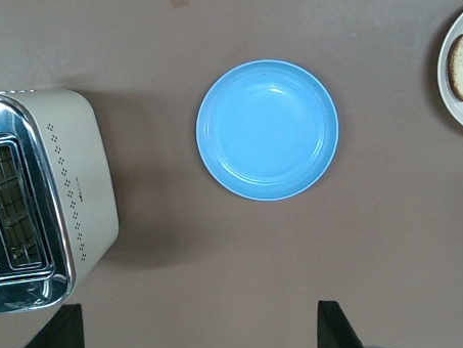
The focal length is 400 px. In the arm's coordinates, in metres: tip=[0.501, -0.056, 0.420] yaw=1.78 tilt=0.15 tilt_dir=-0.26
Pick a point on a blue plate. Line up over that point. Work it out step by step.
Blue plate: pixel (267, 132)
Where the gripper would land: (240, 139)
Gap right in the image: about 0.040 m
Gap up in the image: about 0.009 m
Image right, in the arm's axes = (cos(yaw), sin(yaw)) = (cos(1.78), sin(1.78)) = (-0.208, 0.978)
Image up, in the arm's axes = (-sin(yaw), cos(yaw)) = (-0.978, -0.208)
Move = gap right * image right + gap up * image up = 0.040 * (-0.208, 0.978) + 0.009 * (-0.978, -0.208) = (-0.017, 0.037) m
Target = tip + move = (0.501, -0.056) + (-0.017, 0.037) = (0.484, -0.019) m
Length of the move = sqrt((-0.017)^2 + 0.037^2) = 0.041 m
Lined up to begin with (within 0.02 m)? 0.041 >= 0.02, so no
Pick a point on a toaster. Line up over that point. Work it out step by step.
Toaster: pixel (31, 147)
Where the gripper would land: (240, 139)
Gap right in the image: about -0.214 m
Gap up in the image: about 0.023 m (measured in the arm's xy plane; from this camera angle, the point appears below the landing spot)
Image right, in the arm's axes = (cos(yaw), sin(yaw)) = (cos(1.78), sin(1.78)) = (-0.208, 0.978)
Image up, in the arm's axes = (-sin(yaw), cos(yaw)) = (-0.978, -0.208)
Move = gap right * image right + gap up * image up = -0.214 * (-0.208, 0.978) + 0.023 * (-0.978, -0.208) = (0.022, -0.214) m
Target = tip + move = (0.501, -0.056) + (0.022, -0.214) = (0.523, -0.270) m
Length of the move = sqrt(0.022^2 + (-0.214)^2) = 0.215 m
Lined up to begin with (within 0.02 m)? 0.215 >= 0.02, so no
